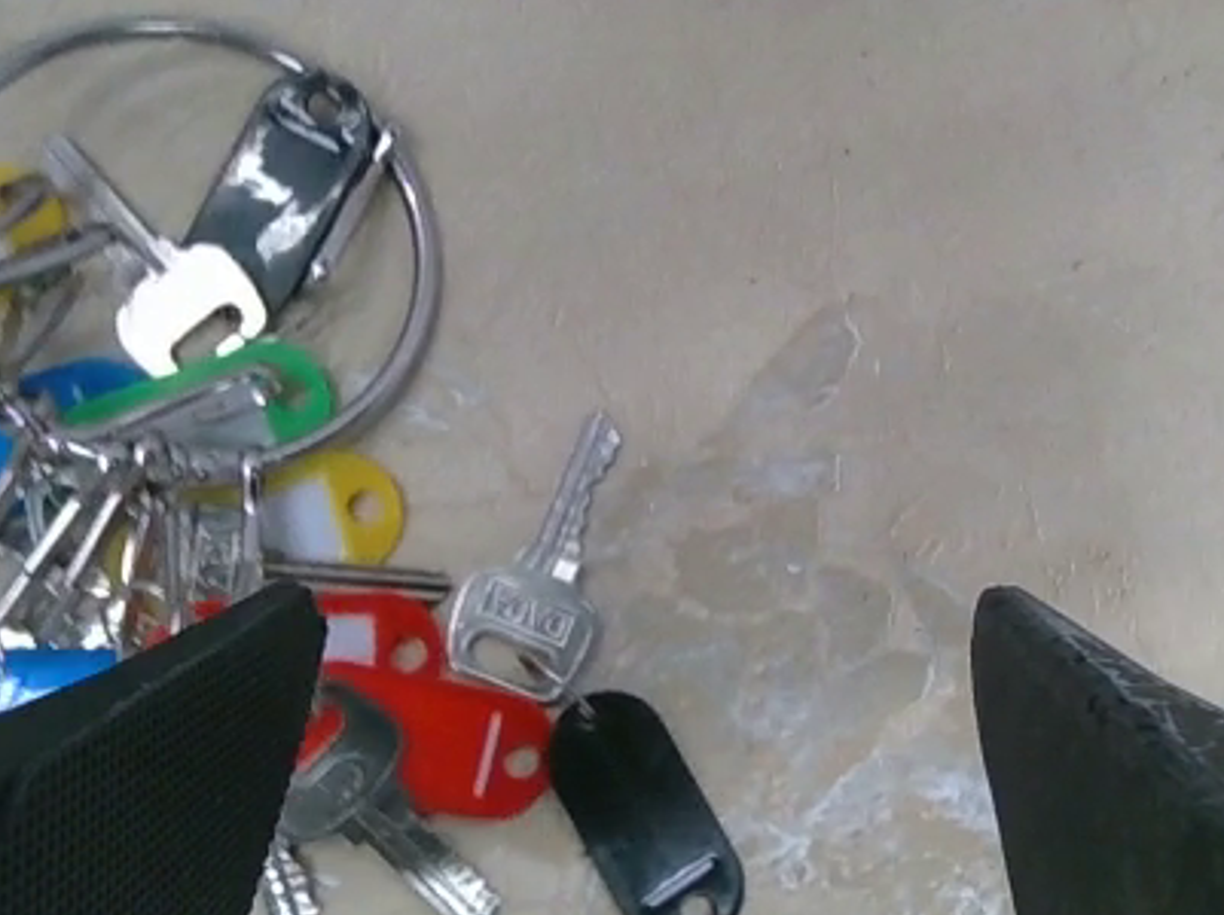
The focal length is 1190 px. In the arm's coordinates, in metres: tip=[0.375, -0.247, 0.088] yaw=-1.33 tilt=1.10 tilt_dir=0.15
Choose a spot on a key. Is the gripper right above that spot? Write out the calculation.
Key: at (529, 605)
Going straight down, the gripper lands at: (594, 650)
Gap right in the image ~ -0.012 m
Gap up in the image ~ 0.008 m
Image right, in the arm's axes = (cos(yaw), sin(yaw)) = (cos(-1.33), sin(-1.33)) = (0.238, -0.971)
Image up, in the arm's axes = (-sin(yaw), cos(yaw)) = (0.971, 0.238)
Move = gap right * image right + gap up * image up = -0.012 * (0.238, -0.971) + 0.008 * (0.971, 0.238) = (0.005, 0.014) m
Goal = tip + move = (0.375, -0.247) + (0.005, 0.014) = (0.380, -0.233) m
Length of the move = sqrt(0.005**2 + 0.014**2) = 0.015 m
Lined up (within 0.02 m)? 0.015 < 0.02, so yes
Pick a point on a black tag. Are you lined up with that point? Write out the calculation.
Black tag: at (624, 785)
Going straight down, the gripper lands at: (594, 650)
Gap right in the image ~ 0.006 m
Gap up in the image ~ -0.023 m
Image right, in the arm's axes = (cos(yaw), sin(yaw)) = (cos(-1.33), sin(-1.33)) = (0.238, -0.971)
Image up, in the arm's axes = (-sin(yaw), cos(yaw)) = (0.971, 0.238)
Move = gap right * image right + gap up * image up = 0.006 * (0.238, -0.971) + (-0.023) * (0.971, 0.238) = (-0.021, -0.011) m
Goal = tip + move = (0.375, -0.247) + (-0.021, -0.011) = (0.354, -0.258) m
Length of the move = sqrt((-0.021)**2 + (-0.011)**2) = 0.024 m
Lined up (within 0.02 m)? 0.024 >= 0.02, so no
